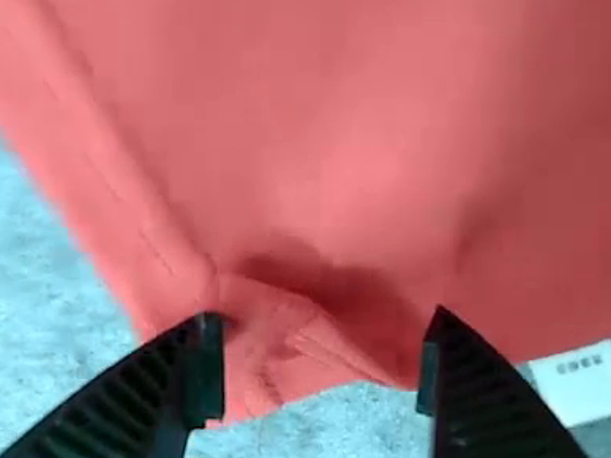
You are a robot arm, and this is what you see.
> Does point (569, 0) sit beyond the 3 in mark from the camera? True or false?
True.
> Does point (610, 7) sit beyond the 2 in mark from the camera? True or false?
True.
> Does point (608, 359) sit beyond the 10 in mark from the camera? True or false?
False.
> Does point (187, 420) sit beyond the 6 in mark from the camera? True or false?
False.
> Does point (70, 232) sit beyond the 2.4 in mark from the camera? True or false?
True.
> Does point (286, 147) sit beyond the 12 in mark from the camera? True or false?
False.
